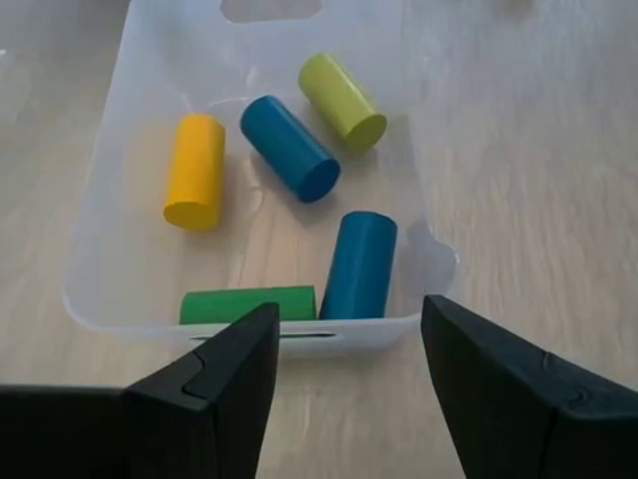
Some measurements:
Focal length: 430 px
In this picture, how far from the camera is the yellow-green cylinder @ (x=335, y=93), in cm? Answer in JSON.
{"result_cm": 24.3}
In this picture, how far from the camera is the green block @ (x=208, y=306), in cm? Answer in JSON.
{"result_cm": 18.9}
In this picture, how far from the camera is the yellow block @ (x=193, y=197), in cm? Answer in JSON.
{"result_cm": 22.0}
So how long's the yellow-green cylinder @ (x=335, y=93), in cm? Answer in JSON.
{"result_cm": 6.4}
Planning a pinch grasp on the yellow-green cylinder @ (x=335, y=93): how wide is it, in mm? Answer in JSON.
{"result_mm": 26}
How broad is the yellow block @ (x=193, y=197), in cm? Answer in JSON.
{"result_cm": 2.7}
